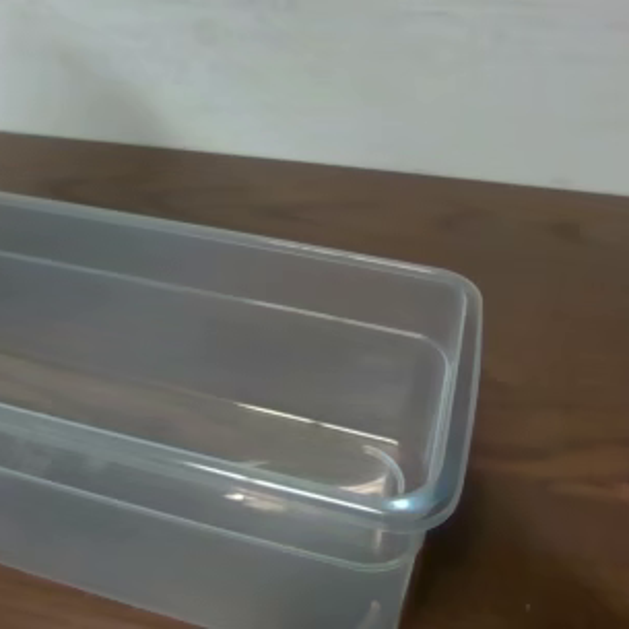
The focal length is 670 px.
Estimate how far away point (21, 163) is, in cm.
60.7
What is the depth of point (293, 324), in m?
0.315
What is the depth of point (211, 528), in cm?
20.6
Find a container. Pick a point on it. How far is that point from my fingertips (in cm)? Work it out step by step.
Where the fingertips would meet: at (308, 500), depth: about 9.5 cm
Container: at (203, 382), depth: about 34.9 cm
Forward = object depth - fingertip depth = 34.9 - 9.5 = 25.4 cm
Right of the fingertips: about -5.5 cm
Down from the fingertips: about 3.2 cm
Total distance = sqrt(forward^2 + right^2 + down^2) = sqrt(25.4^2 + (-5.5)^2 + 3.2^2) = 26.2 cm
